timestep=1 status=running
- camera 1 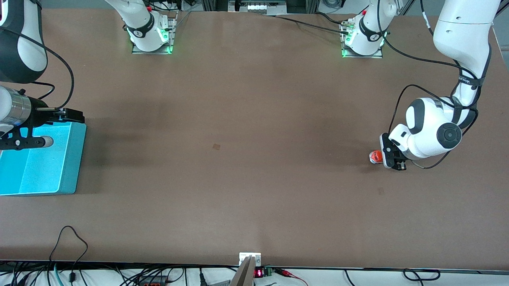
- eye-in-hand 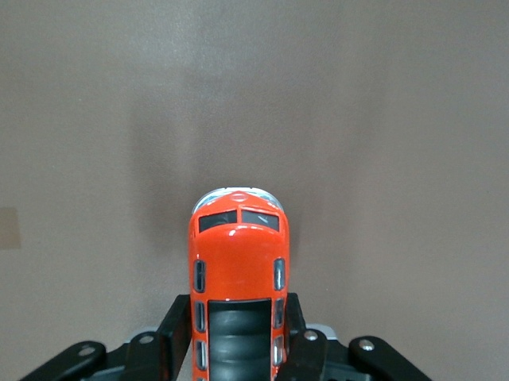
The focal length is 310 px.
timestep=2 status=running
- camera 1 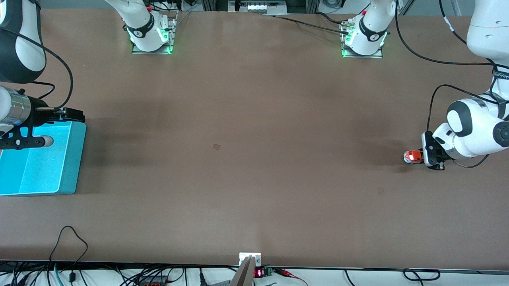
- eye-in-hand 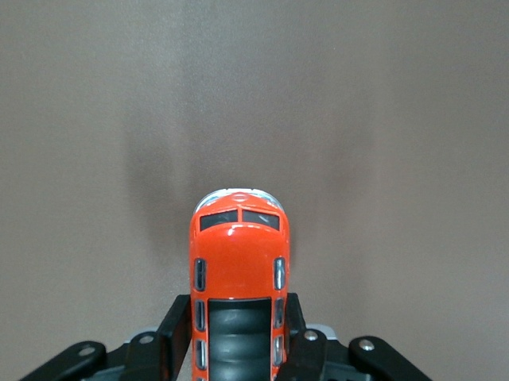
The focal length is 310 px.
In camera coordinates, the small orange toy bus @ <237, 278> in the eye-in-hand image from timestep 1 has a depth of 5.1 inches.
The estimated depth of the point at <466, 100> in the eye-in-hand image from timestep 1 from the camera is 7.4 inches.
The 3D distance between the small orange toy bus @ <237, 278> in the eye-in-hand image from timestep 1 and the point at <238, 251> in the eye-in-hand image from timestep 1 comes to 0.5 inches.
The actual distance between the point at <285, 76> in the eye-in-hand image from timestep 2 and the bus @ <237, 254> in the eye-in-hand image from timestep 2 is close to 4.2 inches.
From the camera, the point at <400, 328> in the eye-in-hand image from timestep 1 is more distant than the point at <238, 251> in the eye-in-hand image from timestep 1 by 2.8 inches.
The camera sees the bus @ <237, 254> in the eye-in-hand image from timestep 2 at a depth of 5.1 inches.
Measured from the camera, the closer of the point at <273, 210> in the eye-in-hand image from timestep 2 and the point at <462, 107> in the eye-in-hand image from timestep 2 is the point at <273, 210> in the eye-in-hand image from timestep 2.
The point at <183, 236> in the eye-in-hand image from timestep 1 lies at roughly 7.0 inches from the camera.
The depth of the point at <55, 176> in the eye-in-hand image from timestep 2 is 6.7 inches.
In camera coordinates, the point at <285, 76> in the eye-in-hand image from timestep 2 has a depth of 7.0 inches.
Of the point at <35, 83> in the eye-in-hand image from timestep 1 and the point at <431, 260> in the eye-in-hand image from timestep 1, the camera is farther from the point at <431, 260> in the eye-in-hand image from timestep 1.
